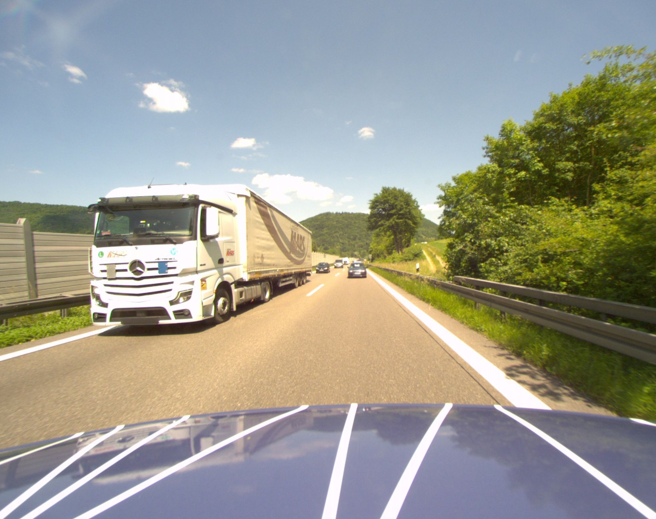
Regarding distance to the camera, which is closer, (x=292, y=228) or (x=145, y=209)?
(x=145, y=209)

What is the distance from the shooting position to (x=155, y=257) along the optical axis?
6.50 metres

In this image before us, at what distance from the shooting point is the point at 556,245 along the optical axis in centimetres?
600

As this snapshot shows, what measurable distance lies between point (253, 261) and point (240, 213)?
1725mm

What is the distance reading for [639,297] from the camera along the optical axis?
361 centimetres

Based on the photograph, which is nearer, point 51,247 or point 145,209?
point 145,209

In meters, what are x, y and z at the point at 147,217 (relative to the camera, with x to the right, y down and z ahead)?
(-4.93, -1.15, 8.30)

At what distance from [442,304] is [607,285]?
14.1ft

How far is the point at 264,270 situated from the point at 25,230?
22.1 feet

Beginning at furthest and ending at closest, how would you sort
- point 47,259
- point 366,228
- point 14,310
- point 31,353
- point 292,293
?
point 366,228
point 292,293
point 47,259
point 14,310
point 31,353

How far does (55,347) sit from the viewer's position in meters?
6.60

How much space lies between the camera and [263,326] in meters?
7.66

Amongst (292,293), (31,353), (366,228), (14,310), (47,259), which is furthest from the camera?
(366,228)

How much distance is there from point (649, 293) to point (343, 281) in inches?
724

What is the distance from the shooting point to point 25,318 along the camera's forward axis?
717 cm

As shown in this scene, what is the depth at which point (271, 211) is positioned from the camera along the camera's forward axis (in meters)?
12.0

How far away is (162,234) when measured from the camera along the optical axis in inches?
318

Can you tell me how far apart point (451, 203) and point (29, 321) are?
22.2 meters

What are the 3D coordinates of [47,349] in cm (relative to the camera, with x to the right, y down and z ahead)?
(-588, 190, 653)

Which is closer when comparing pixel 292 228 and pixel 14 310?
pixel 14 310

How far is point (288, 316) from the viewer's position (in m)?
9.04

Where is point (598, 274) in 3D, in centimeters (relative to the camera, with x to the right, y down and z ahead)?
(457, 25, 428)

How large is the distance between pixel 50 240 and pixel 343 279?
18.2m
